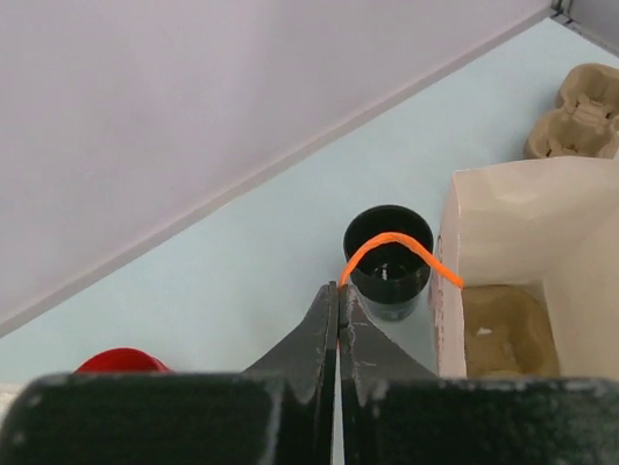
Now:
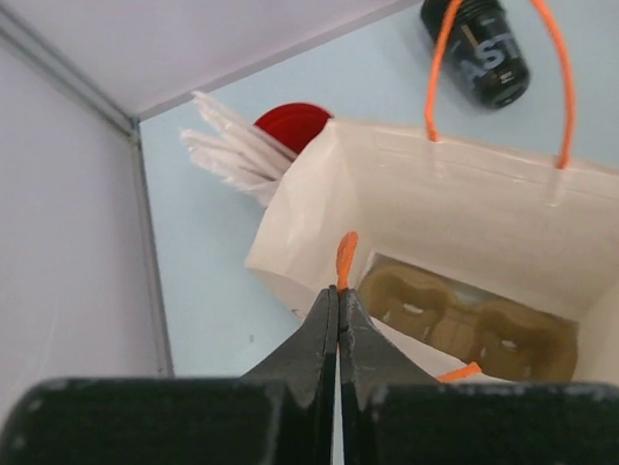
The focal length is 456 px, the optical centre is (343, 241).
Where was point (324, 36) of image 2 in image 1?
[152, 241]
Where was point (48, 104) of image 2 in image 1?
out of view
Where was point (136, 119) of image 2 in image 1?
out of view
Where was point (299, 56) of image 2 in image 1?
[129, 266]
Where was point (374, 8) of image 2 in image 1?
[198, 207]
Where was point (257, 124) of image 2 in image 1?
hidden
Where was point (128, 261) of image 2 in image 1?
out of view
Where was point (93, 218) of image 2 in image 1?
out of view
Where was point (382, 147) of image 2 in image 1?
hidden
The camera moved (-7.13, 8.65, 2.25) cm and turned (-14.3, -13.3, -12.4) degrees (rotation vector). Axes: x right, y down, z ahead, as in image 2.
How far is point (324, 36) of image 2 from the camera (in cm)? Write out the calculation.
Same point in image 1: (152, 241)
Lens distortion: small
Corrected for the turn = (152, 241) rotated by (14.3, 13.3, 12.4) degrees = (278, 100)
Disparity in y = 100 - 36 = 64 px
Pixels from centre = 100 - 241 = -141 px
Depth = (focal length * move down - pixels from centre * move ahead) / disparity = (456 * 8.65 - (-141) * 2.25) / 64 = (3944.4 - (-317.25)) / 64 = 4261.65 / 64 = 66.6 cm
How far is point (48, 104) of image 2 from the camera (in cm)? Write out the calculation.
Same point in image 1: out of view, so can't triangulate
Estimated depth ≈ 56.7 cm
